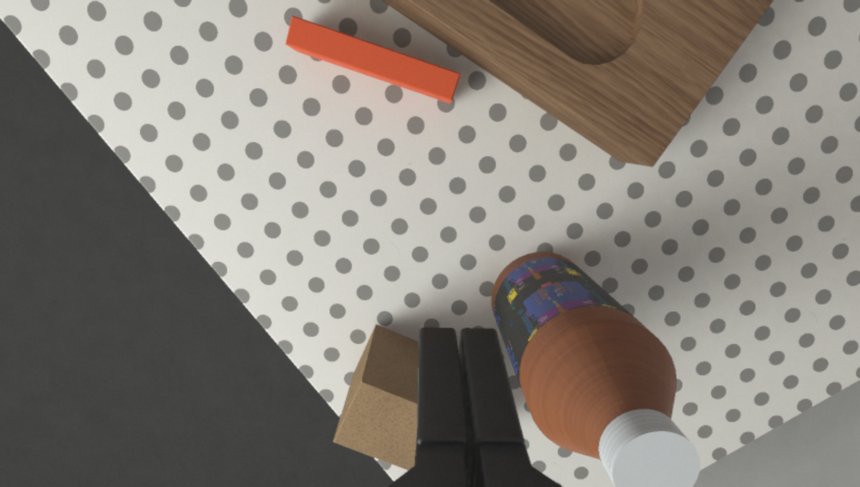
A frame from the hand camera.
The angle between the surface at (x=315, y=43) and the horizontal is 0°.
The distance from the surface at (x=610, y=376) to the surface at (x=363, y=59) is 20 centimetres.
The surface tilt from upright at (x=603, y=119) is 90°.
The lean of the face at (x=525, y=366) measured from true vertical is 0°.
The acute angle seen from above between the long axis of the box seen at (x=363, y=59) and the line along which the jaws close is 17°.
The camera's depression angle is 77°.
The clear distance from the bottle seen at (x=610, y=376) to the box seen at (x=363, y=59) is 11 centimetres.
